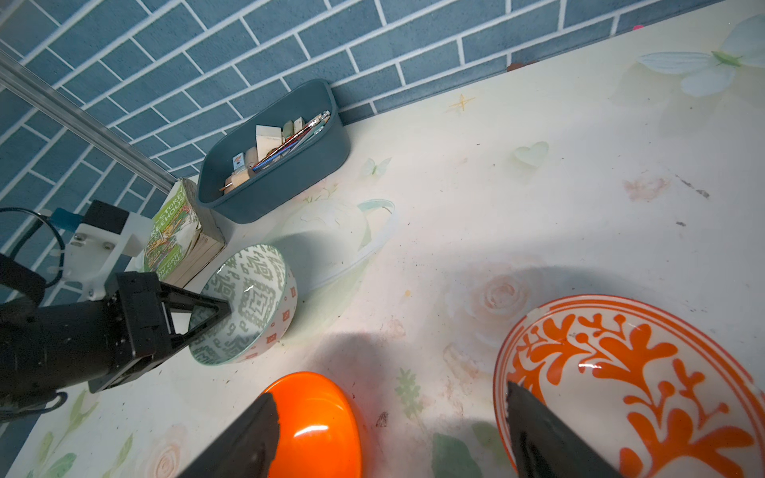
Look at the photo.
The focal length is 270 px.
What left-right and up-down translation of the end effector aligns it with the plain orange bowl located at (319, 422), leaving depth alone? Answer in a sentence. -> The horizontal and vertical correction to target the plain orange bowl located at (319, 422) is 58 mm to the left and 135 mm down.
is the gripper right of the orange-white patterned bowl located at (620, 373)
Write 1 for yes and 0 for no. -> 0
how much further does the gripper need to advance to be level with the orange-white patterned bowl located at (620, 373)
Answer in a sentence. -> Moving straight along its axis, the tool tip reaches the level of the orange-white patterned bowl located at (620, 373) after 62 mm.
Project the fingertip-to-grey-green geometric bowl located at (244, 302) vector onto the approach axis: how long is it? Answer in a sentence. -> Along the tool axis, the grey-green geometric bowl located at (244, 302) sits beyond the tool tip by 178 mm.
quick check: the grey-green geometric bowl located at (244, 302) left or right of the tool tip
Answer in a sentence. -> In the photo, the grey-green geometric bowl located at (244, 302) is found to the left of the gripper.
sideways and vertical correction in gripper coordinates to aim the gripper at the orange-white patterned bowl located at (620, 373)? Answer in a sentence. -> Move the gripper 153 mm to the right and 59 mm down.
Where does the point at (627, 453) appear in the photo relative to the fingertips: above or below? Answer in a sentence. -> In the photo, the point at (627, 453) is below the fingertips.
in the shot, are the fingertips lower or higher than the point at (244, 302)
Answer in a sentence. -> In the shot, the fingertips appear lower than the point at (244, 302).
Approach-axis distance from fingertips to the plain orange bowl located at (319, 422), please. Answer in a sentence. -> The forward distance from the fingertips along the tool axis to the plain orange bowl located at (319, 422) is 78 mm.
